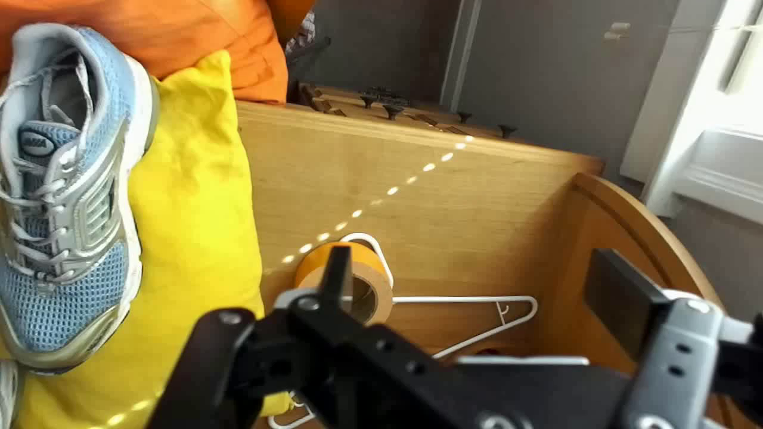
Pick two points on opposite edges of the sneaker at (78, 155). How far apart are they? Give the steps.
True size ≈ 25.7 cm
Opposite edges: (78, 27), (78, 363)
Apparent size = 363 − 27 = 336 px
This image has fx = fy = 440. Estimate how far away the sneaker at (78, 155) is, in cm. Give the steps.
Distance from the camera = focal length × true size ÷ apparent size = 440 × 25.7 ÷ 336 = 33.7 cm
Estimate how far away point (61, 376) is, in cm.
40.2
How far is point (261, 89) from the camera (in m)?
0.490
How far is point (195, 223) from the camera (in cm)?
40.5
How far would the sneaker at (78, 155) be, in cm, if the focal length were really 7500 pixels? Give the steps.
Distance from the camera = focal length × true size ÷ apparent size = 7500 × 25.7 ÷ 336 = 573.7 cm
